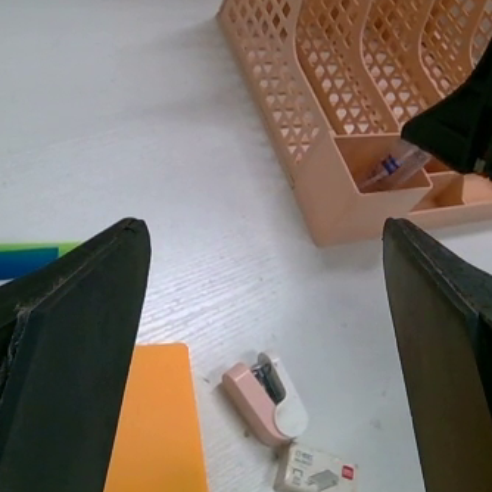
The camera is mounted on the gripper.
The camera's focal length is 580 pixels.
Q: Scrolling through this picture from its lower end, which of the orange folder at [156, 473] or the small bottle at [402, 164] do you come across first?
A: the orange folder
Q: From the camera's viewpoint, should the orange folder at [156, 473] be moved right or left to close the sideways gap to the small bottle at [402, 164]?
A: right
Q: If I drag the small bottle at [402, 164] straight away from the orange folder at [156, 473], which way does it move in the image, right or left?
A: right
